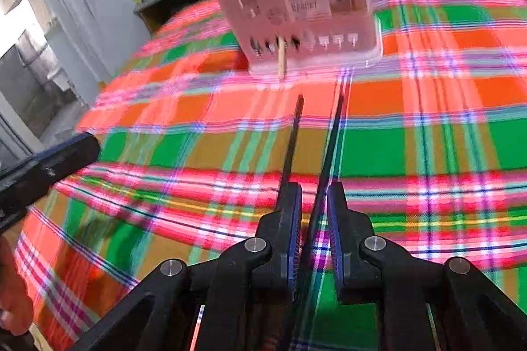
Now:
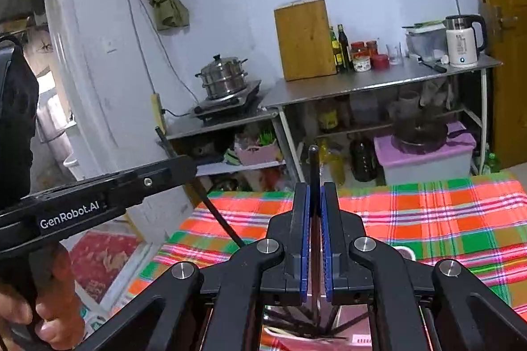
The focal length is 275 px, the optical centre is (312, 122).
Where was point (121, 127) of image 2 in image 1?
[98, 3]
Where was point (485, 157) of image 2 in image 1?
hidden
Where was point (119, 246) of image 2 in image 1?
hidden
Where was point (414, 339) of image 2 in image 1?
on the gripper
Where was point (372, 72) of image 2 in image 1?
out of view
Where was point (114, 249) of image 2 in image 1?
hidden
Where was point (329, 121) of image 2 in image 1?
out of view
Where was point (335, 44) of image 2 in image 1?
out of view
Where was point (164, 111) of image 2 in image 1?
out of view
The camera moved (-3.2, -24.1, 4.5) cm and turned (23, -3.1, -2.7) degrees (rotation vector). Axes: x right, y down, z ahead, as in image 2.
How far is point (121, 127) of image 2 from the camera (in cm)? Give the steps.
In image 1: (98, 3)
Lens distortion: too large to triangulate
Estimated depth: about 113.9 cm
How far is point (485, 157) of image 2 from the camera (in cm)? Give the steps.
In image 1: hidden, so can't triangulate
Estimated depth: about 129.8 cm
